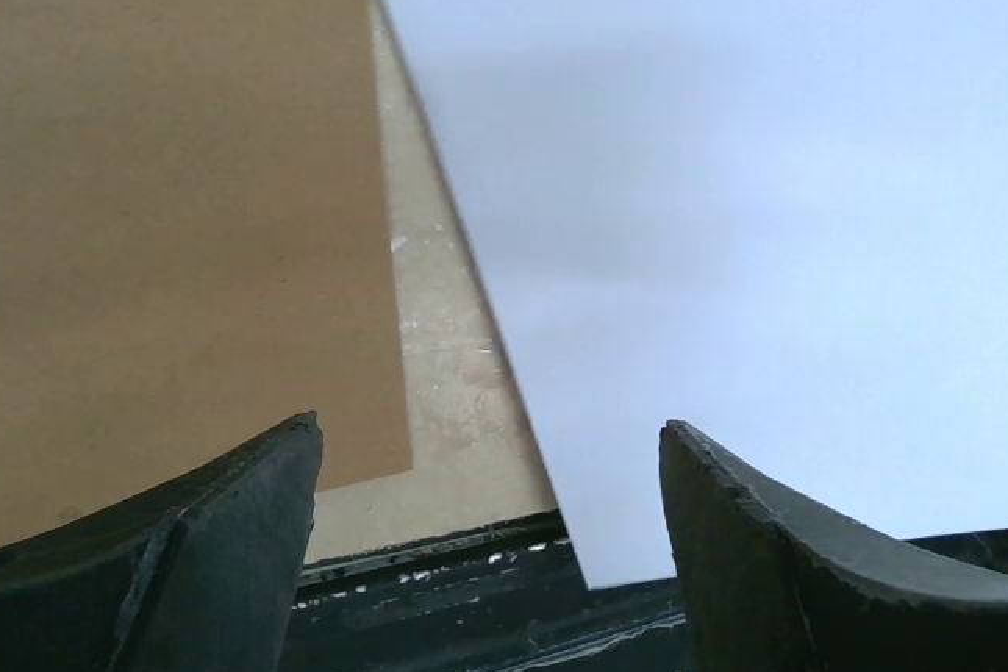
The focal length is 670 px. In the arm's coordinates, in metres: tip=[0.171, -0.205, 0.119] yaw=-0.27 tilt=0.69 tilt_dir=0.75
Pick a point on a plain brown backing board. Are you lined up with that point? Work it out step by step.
Plain brown backing board: at (124, 264)
Where the gripper would land if lowered vertically: (389, 318)
Error right in the picture ~ -0.079 m
Error up in the picture ~ 0.025 m
Picture right, in the arm's axes = (cos(yaw), sin(yaw)) = (cos(-0.27), sin(-0.27)) = (0.964, -0.267)
Picture up, in the arm's axes = (-sin(yaw), cos(yaw)) = (0.267, 0.964)
Move = error right * picture right + error up * picture up = -0.079 * (0.964, -0.267) + 0.025 * (0.267, 0.964) = (-0.069, 0.045) m
New position = tip + move = (0.171, -0.205) + (-0.069, 0.045) = (0.102, -0.160) m
Length of the move = sqrt((-0.069)**2 + 0.045**2) = 0.082 m
Lined up (within 0.02 m)? 0.082 >= 0.02, so no
